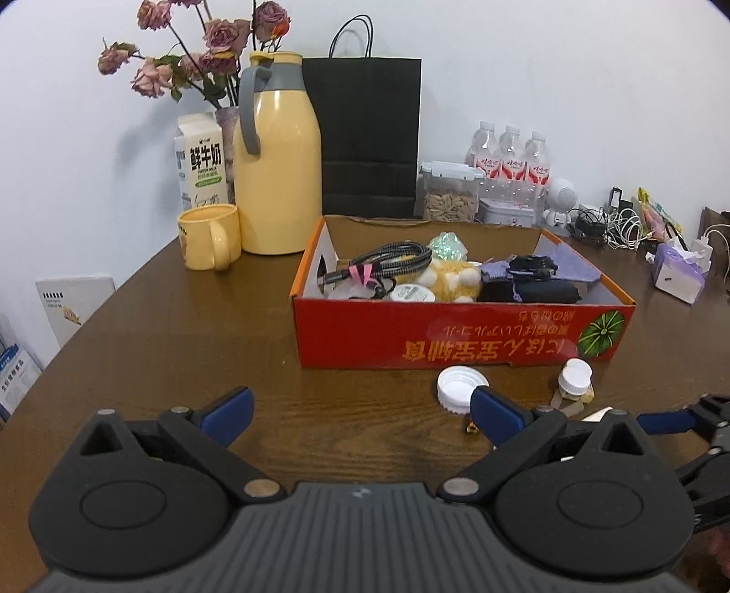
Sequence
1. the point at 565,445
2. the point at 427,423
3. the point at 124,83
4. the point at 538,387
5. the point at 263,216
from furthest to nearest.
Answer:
1. the point at 124,83
2. the point at 263,216
3. the point at 538,387
4. the point at 427,423
5. the point at 565,445

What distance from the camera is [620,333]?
27.6 cm

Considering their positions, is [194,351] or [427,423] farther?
[194,351]

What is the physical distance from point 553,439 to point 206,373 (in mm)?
280

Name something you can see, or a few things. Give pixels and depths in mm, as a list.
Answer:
- red cardboard box [460, 337]: 270 mm
- yellow mug [210, 236]: 417 mm
- black paper bag [365, 136]: 557 mm
- yellow jug [276, 164]: 442 mm
- milk carton [200, 164]: 502 mm
- yellow plush toy [456, 278]: 352 mm

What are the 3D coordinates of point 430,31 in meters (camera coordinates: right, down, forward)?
(0.139, -0.568, 0.530)

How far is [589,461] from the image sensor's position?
5.9 cm

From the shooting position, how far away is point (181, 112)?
596 mm

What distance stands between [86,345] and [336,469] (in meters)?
0.321

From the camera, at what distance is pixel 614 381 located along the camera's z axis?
10.64 inches

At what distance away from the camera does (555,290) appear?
11.89 inches

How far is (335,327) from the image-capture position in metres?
0.264

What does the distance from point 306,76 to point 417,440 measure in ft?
1.945

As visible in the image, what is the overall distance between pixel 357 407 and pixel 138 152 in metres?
0.794

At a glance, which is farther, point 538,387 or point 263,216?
point 263,216

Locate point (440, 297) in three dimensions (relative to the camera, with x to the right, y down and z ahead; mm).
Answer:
(80, -8, 351)

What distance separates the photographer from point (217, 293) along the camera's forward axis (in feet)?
1.326

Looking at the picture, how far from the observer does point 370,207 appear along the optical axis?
61.7cm
